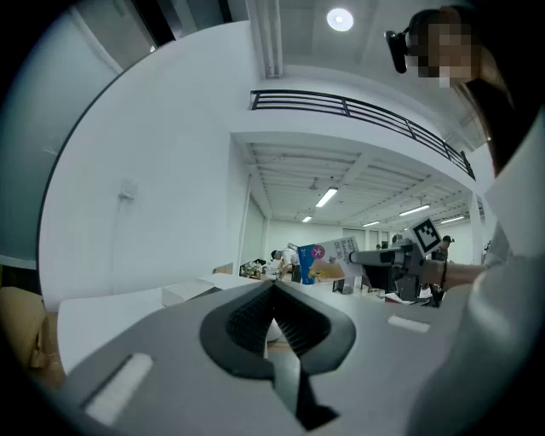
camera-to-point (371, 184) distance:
2.64 m
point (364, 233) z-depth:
6.05 m
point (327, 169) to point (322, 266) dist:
2.64 m
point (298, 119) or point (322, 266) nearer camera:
point (322, 266)
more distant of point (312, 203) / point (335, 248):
point (312, 203)
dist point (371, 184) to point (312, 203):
2.08 m
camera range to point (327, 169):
2.44 m
